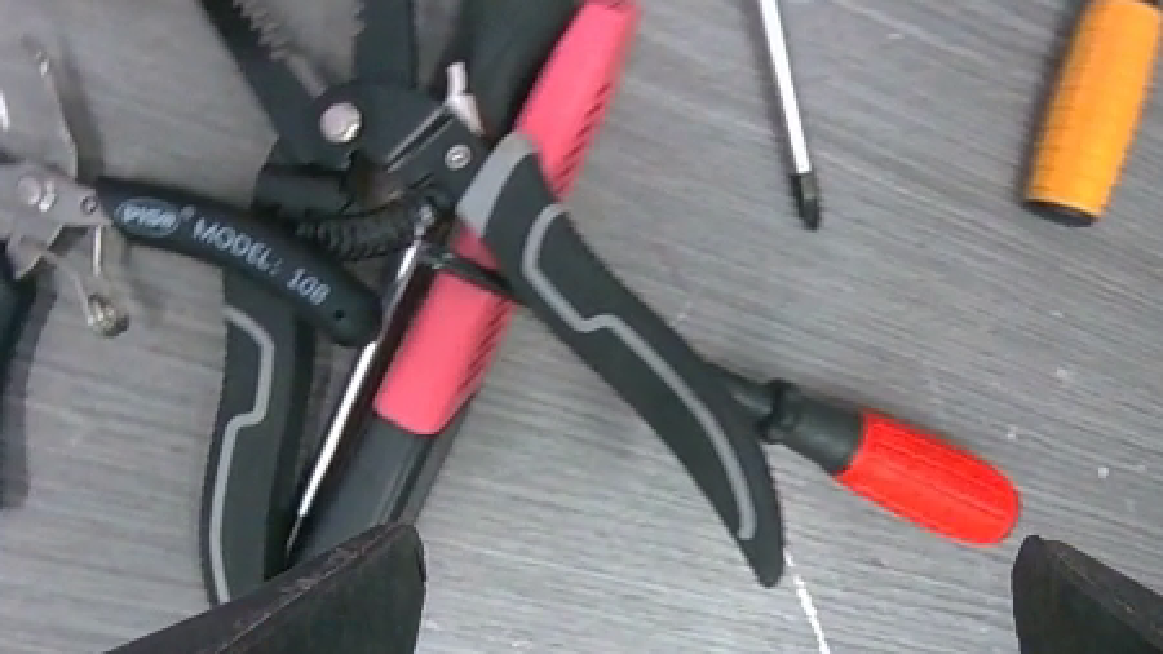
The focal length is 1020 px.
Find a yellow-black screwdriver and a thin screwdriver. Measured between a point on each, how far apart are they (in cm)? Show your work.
Yellow-black screwdriver: at (1104, 78), depth ≈ 24.9 cm
Thin screwdriver: at (898, 466), depth ≈ 24.8 cm
Offset across the image ≈ 10.9 cm
Depth offset = 24.9 − 24.8 = 0.1 cm
Total distance = √(offset across the image² + depth offset²) = √(10.9² + 0.1²) = 10.9 cm
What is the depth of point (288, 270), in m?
0.19
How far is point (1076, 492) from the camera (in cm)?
29.5
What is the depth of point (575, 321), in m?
0.20
